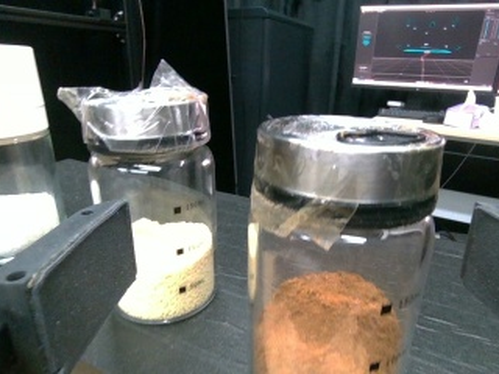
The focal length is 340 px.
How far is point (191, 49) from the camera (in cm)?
135.5
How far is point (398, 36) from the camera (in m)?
1.523
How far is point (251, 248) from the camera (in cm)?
10.6
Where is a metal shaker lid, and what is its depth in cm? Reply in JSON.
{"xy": [340, 159], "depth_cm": 8.0}
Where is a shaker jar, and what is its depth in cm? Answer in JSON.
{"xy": [343, 194], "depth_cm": 8.2}
